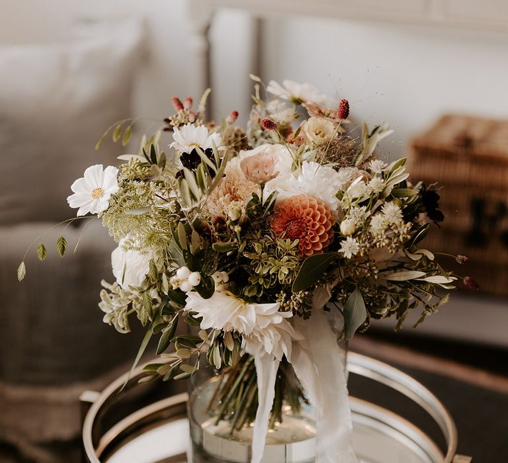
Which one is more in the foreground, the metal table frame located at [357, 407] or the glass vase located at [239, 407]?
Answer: The glass vase
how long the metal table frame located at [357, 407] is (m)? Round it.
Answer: Approximately 0.45 m
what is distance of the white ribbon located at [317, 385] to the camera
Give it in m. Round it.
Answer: Approximately 1.08 m
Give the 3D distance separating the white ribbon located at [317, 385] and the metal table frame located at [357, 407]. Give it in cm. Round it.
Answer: Approximately 30 cm
